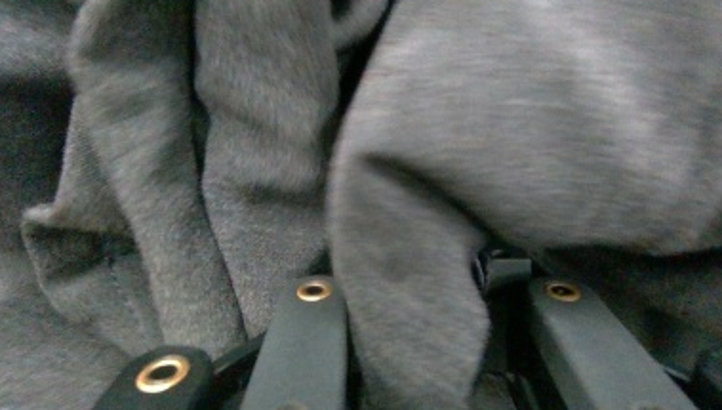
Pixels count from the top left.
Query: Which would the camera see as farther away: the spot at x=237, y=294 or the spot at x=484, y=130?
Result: The spot at x=237, y=294.
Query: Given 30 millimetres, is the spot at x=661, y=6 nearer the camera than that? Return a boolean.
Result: False
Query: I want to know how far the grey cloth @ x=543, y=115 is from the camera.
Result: 63 millimetres.
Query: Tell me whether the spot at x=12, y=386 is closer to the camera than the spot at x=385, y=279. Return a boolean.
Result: False
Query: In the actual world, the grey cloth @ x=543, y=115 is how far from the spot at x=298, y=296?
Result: 51 millimetres.
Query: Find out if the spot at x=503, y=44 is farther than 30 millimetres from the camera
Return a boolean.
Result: True
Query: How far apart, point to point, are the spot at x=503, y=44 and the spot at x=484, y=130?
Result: 14 millimetres.
